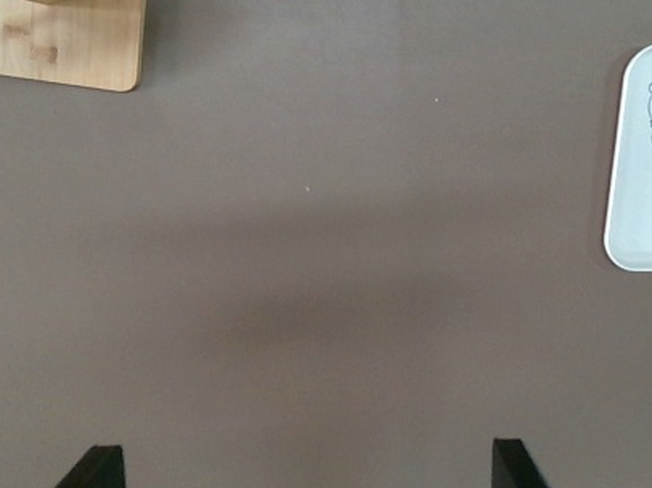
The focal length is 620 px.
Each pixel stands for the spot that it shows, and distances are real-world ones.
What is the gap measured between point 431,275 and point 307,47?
24.7 cm

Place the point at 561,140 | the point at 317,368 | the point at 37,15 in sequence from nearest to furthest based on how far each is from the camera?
the point at 37,15 < the point at 561,140 < the point at 317,368

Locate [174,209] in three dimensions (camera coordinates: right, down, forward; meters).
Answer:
(-0.142, -0.033, 0.592)

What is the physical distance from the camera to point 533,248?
60.5cm

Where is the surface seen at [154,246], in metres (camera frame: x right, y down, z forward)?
(-0.162, 0.002, 0.601)

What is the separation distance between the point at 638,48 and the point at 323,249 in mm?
349

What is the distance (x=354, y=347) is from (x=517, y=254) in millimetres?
187

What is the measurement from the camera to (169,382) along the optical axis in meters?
0.638

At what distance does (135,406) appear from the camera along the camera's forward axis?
64.5cm

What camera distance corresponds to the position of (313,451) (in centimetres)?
66.1

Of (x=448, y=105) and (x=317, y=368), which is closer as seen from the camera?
(x=448, y=105)

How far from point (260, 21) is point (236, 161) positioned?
0.127 metres

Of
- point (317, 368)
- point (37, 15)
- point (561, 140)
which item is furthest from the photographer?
point (317, 368)

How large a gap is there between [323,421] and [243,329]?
13.0 cm

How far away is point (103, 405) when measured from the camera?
644mm

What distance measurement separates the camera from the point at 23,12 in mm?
532

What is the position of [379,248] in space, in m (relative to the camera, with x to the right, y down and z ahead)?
(0.053, 0.004, 0.603)

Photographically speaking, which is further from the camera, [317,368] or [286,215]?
[317,368]

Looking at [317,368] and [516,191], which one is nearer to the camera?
[516,191]

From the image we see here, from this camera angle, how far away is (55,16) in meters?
0.534

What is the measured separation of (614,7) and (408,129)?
0.217 meters

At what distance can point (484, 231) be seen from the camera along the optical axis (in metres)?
0.601

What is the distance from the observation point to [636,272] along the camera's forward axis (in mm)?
612
